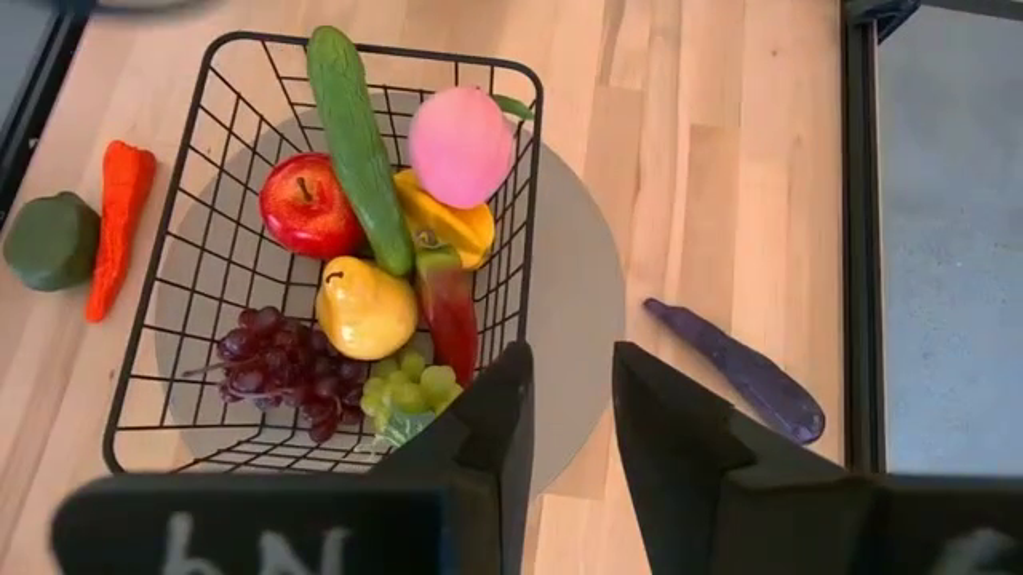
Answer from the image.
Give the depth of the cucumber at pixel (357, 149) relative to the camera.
about 33.8 cm

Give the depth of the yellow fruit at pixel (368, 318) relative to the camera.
about 35.8 cm

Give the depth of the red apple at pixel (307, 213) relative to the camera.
about 36.8 cm

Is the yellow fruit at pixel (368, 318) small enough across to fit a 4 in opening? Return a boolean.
true

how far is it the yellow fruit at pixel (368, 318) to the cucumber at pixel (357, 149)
about 11.5 cm

